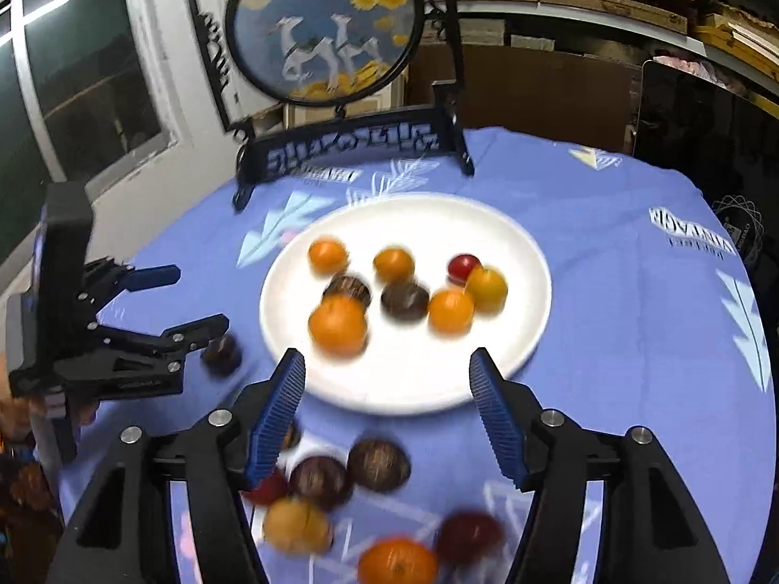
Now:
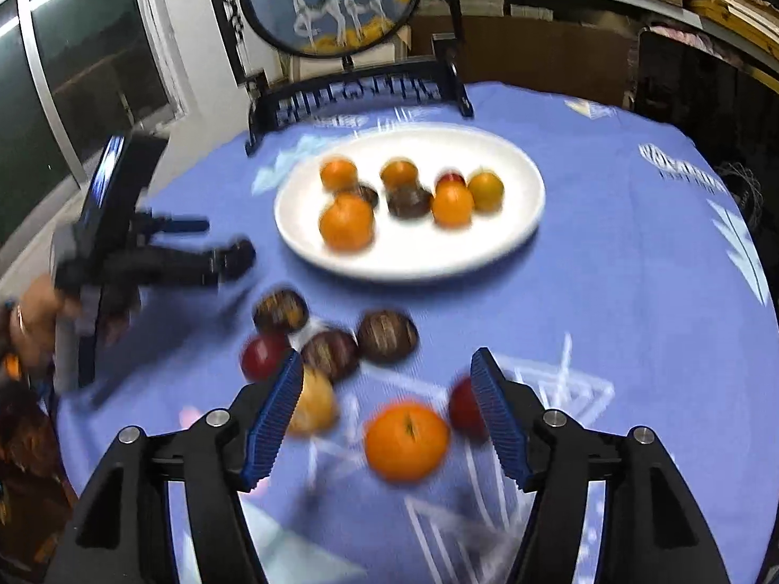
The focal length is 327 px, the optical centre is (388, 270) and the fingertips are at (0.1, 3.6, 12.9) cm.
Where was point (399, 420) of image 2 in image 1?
[388, 561]
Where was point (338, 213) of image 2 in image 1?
[327, 316]
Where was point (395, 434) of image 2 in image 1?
[384, 571]
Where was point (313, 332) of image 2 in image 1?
[305, 453]
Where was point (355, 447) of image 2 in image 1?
[349, 563]
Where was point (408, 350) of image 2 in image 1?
[401, 480]
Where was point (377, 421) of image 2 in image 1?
[368, 552]
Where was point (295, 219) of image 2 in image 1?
[282, 309]
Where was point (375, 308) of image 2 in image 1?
[369, 436]
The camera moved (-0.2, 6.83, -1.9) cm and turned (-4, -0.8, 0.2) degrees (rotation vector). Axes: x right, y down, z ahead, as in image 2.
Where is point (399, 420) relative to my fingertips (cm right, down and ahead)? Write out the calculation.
Same point in image 1: (388, 561)
Lens distortion: too large to triangulate
Depth by eye ≈ 14.6 cm
Right of the camera ≈ 0.5 cm
Down from the camera ≈ 7.2 cm
Offset = (right, down, depth) − fingertips = (0.5, 7.2, 14.6) − (0.1, 3.6, 12.9) = (0.4, 3.6, 1.7) cm
If I closed now, would that point be between the fingertips? no
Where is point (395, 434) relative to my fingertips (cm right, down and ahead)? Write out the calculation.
Same point in image 1: (384, 571)
Lens distortion: too large to triangulate
Depth by eye ≈ 14.1 cm
Right of the camera ≈ 0.3 cm
Down from the camera ≈ 7.8 cm
Offset = (right, down, depth) − fingertips = (0.3, 7.8, 14.1) − (0.1, 3.6, 12.9) = (0.2, 4.2, 1.2) cm
If I closed now, would that point be between the fingertips? no
